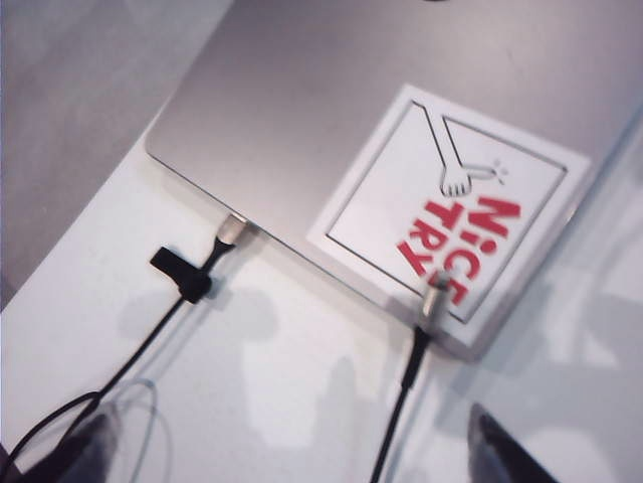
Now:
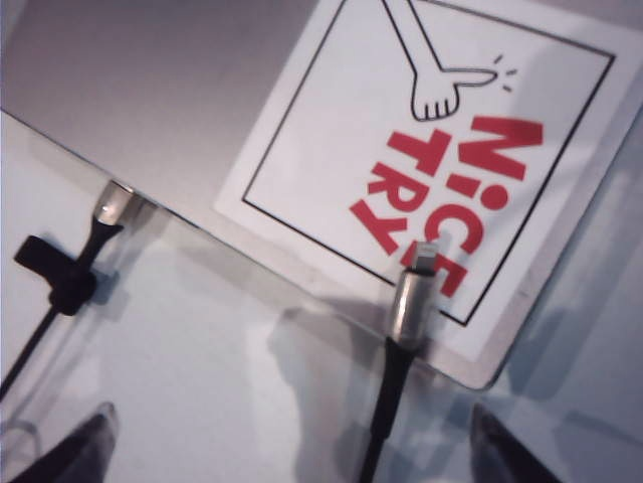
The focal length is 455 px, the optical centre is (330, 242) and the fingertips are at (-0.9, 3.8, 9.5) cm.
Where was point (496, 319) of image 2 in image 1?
[485, 321]
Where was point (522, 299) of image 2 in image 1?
[502, 311]
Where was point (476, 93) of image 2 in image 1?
[482, 182]
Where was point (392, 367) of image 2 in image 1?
[416, 347]
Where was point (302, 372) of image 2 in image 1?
[354, 348]
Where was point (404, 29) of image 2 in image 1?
[440, 138]
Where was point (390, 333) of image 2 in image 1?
[418, 323]
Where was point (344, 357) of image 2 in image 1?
[383, 342]
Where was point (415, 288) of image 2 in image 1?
[436, 298]
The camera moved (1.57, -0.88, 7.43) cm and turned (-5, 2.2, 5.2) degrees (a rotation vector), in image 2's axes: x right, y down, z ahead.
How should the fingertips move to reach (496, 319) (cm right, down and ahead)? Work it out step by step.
In image 1: (485, 321)
Lens distortion: small
Without the rotation = (485, 321) rotated by (5, -2.2, -5.2) degrees = (469, 267)
Parallax in y = 267 − 319 = -52 px
Pixels from centre = 267 − 242 = 25 px
Depth = (focal length × move down − pixels from centre × move ahead) / parallax = (455 × (-0.88) − 25 × 7.43) / (-52) = (-400.4 − 185.75) / (-52) = -586.15 / (-52) = 11.3 cm
Right of the camera = (x − centre x) × depth / focal length = (496 − 330) × 11.3 / 455 = 4.1 cm
Down from the camera = (y − centre y) × depth / focal length = (319 − 242) × 11.3 / 455 = 1.9 cm
From the fingertips = (right, down, depth) − fingertips = (4.1, 1.9, 11.3) − (-0.9, 3.8, 9.5) = (5.0, -1.9, 1.8) cm
Between the fingers? no
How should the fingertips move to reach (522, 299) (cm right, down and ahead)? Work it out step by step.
In image 1: (502, 311)
Lens distortion: small
Without the rotation = (502, 311) rotated by (5, -2.2, -5.2) degrees = (485, 256)
Parallax in y = 256 − 299 = -43 px
Pixels from centre = 256 − 242 = 14 px
Depth = (focal length × move down − pixels from centre × move ahead) / parallax = (455 × (-0.88) − 14 × 7.43) / (-43) = (-400.4 − 104.02) / (-43) = -504.42 / (-43) = 11.7 cm
Right of the camera = (x − centre x) × depth / focal length = (522 − 330) × 11.7 / 455 = 4.9 cm
Down from the camera = (y − centre y) × depth / focal length = (299 − 242) × 11.7 / 455 = 1.5 cm
From the fingertips = (right, down, depth) − fingertips = (4.9, 1.5, 11.7) − (-0.9, 3.8, 9.5) = (5.8, -2.3, 2.2) cm
Between the fingers? no
